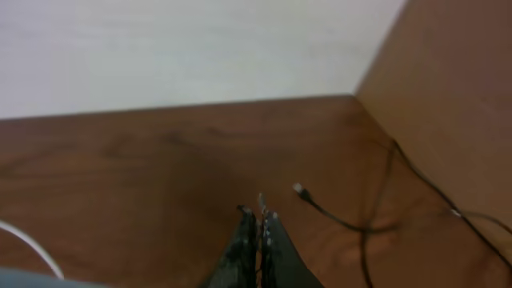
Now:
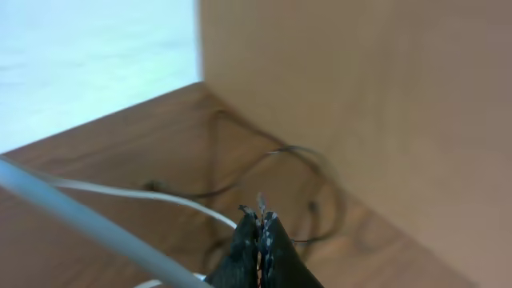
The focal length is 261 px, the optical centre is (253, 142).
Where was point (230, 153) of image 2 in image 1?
[385, 188]
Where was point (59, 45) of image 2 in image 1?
[266, 23]
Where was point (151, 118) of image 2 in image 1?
[304, 120]
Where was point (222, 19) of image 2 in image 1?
[433, 39]
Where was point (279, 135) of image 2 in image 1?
[446, 189]
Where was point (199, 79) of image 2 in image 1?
[353, 92]
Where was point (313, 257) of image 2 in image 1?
out of view
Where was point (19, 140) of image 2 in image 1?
[189, 101]
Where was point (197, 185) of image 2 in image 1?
[349, 213]
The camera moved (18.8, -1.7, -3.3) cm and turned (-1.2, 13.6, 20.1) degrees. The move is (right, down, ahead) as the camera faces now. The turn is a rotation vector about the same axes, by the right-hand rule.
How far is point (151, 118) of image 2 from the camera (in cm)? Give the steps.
Same point in image 1: (304, 120)
Lens distortion: small
Without the rotation = (304, 120) rotated by (1.2, -13.6, -20.1) degrees = (231, 110)
Shift in x = 231 - 151 = 80 px
Pixels from centre = 231 - 253 = -22 px
Depth = (focal length * move right - pixels from centre * move ahead) / shift = (261 * 18.8 - (-22) * (-3.3)) / 80 = (4906.8 - 72.6) / 80 = 4834.2 / 80 = 60.4 cm
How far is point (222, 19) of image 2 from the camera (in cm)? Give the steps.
Same point in image 1: (433, 39)
Lens distortion: small
Without the rotation = (433, 39) rotated by (1.2, -13.6, -20.1) degrees = (315, 3)
Shift in x = 315 - 222 = 93 px
Pixels from centre = 315 - 253 = 62 px
Depth = (focal length * move right - pixels from centre * move ahead) / shift = (261 * 18.8 - 62 * (-3.3)) / 93 = (4906.8 - (-204.6)) / 93 = 5111.4 / 93 = 55.0 cm
